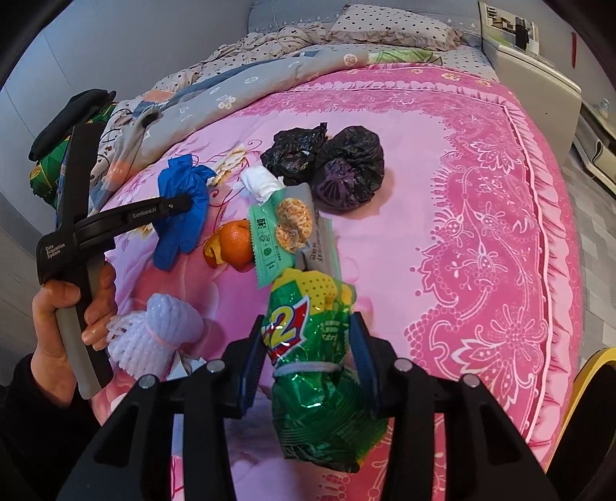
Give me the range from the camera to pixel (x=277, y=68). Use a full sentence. Measured from the camera, pixel (x=277, y=68) is 51.7 cm away.
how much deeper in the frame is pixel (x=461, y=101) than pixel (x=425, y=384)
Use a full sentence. Subtracting the depth of pixel (x=425, y=384) from that of pixel (x=461, y=101) gives 21.2 cm.
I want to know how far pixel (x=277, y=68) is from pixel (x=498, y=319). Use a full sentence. The actual distance between pixel (x=277, y=68) and pixel (x=498, y=319) is close to 75.8 cm.
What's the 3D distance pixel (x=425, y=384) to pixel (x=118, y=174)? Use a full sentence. distance from pixel (x=425, y=384) to pixel (x=118, y=174) is roughly 64.9 cm
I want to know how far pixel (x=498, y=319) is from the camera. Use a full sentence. Pixel (x=498, y=319) appears at a camera distance of 12.3 cm.
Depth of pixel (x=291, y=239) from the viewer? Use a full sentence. Seen from the camera, pixel (x=291, y=239) lies at a depth of 17.7 cm.
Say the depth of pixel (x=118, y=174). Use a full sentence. Relative to the camera, pixel (x=118, y=174) sits at a depth of 40.1 cm.
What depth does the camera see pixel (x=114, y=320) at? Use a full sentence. Measured from the camera, pixel (x=114, y=320) is 14.0 cm away.
